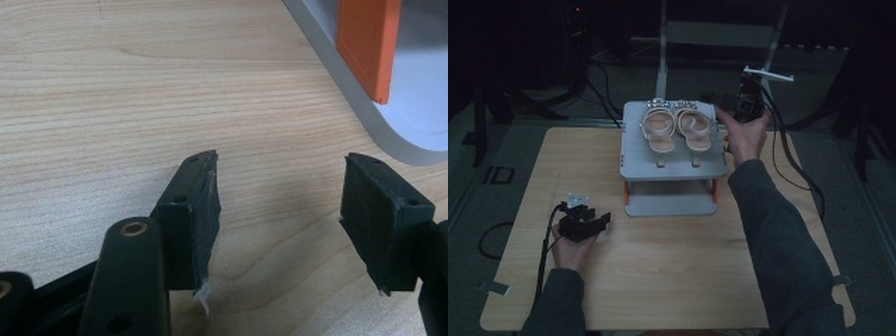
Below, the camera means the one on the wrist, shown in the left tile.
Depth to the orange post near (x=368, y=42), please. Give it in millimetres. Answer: Maybe 126 mm.
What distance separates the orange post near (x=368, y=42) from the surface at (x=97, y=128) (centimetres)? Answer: It comes to 11.8 cm.
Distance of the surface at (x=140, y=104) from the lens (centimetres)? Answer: About 12.9 cm from the camera.
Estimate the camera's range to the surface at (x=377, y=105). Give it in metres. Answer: Approximately 0.129 m.
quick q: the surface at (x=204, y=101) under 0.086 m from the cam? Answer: No
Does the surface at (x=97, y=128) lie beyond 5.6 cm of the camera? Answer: Yes
